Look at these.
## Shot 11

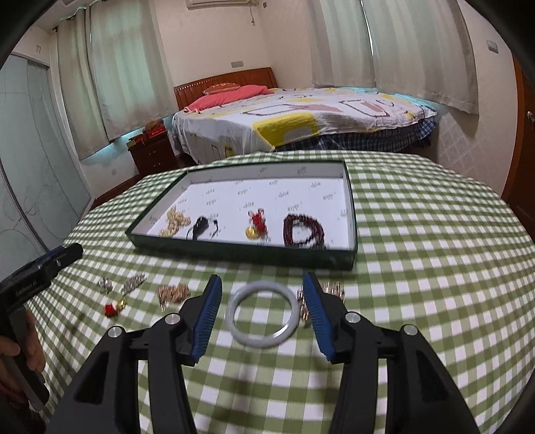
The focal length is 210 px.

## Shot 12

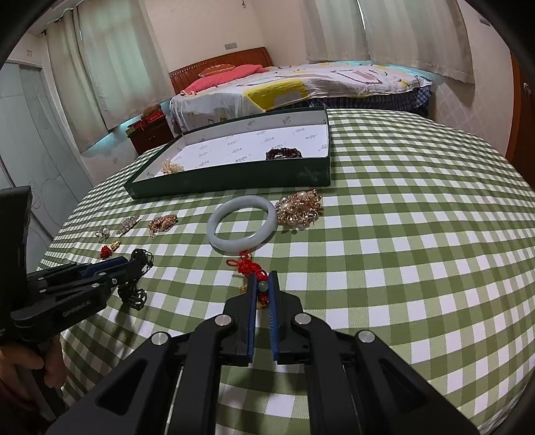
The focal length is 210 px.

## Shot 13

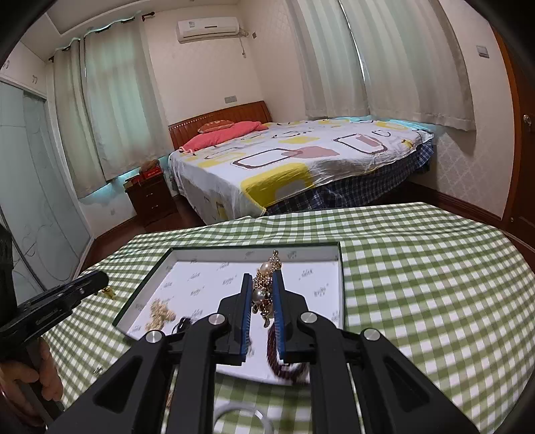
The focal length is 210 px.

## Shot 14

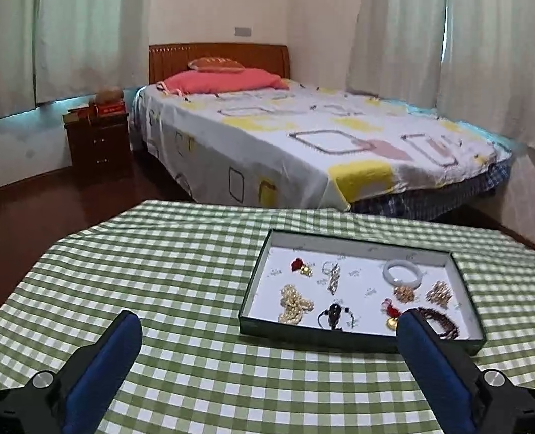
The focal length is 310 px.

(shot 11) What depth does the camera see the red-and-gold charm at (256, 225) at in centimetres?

It's 27 cm away.

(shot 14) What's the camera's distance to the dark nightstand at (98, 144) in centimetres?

About 188 cm from the camera.

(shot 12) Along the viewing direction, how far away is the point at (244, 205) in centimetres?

Estimated at 21 cm.

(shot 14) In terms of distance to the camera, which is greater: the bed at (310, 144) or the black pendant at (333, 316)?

That would be the bed.

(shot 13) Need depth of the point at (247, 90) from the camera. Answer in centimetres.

That's 236 cm.

